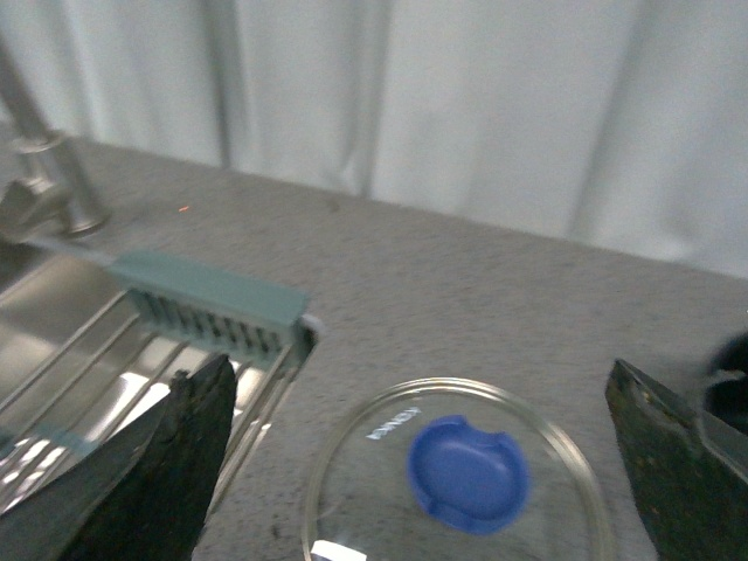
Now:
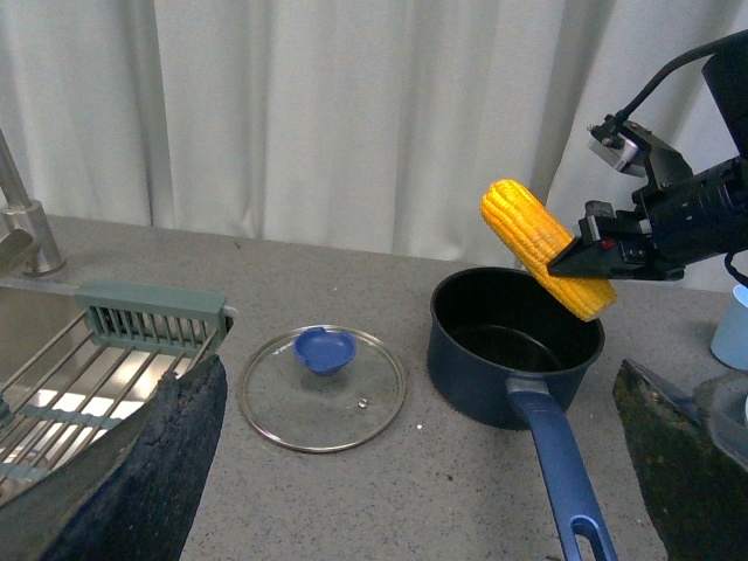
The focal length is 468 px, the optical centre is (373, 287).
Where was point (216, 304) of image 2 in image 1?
[292, 310]
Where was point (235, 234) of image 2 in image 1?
[332, 187]
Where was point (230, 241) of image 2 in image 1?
[325, 199]
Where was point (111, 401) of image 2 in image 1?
hidden
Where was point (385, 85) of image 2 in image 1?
out of view
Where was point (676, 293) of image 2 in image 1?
out of view
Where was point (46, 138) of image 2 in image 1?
[90, 39]
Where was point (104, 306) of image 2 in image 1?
[147, 290]
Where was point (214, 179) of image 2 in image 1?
[305, 106]
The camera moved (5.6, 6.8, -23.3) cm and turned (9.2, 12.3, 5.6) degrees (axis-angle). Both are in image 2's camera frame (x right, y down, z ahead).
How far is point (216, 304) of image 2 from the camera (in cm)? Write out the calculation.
Same point in image 1: (292, 310)
Lens distortion: small
With the camera's turn undone = (292, 310) rotated by (-9.2, -12.3, -5.6) degrees = (186, 405)
Parallax in y = 405 - 304 = 101 px
Pixels from centre = 405 - 287 = 118 px
Depth = (focal length × move down - pixels from centre × move ahead) / parallax = (468 × 6.8 - 118 × (-23.3)) / 101 = (3182.4 - (-2749.4)) / 101 = 5931.8 / 101 = 58.7 cm
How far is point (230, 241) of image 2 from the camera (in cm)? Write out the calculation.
Same point in image 1: (325, 199)
Lens distortion: small
With the camera's turn undone = (325, 199) rotated by (-9.2, -12.3, -5.6) degrees = (216, 283)
Parallax in y = 283 - 241 = 42 px
Pixels from centre = 283 - 287 = -4 px
Depth = (focal length × move down - pixels from centre × move ahead) / parallax = (468 × 6.8 - (-4) × (-23.3)) / 42 = (3182.4 - 93.2) / 42 = 3089.2 / 42 = 73.6 cm
